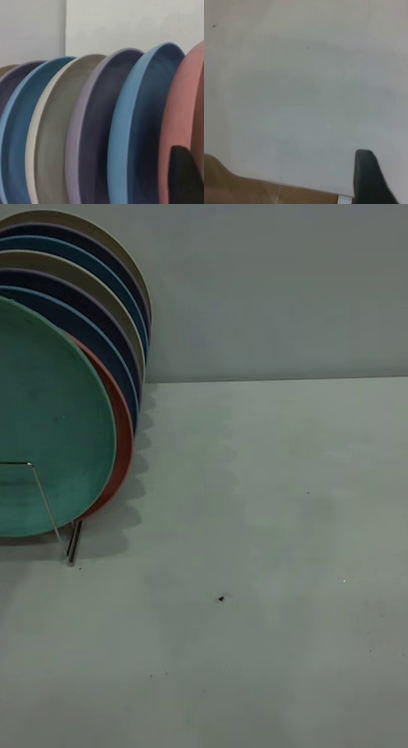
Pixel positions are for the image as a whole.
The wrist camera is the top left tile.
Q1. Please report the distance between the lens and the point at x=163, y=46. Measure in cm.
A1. 25.1 centimeters

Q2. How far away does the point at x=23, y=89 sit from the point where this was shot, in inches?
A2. 9.7 inches

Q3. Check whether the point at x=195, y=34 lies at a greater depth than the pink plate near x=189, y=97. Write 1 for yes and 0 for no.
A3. 1

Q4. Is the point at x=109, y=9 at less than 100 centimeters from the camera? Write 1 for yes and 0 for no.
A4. 1

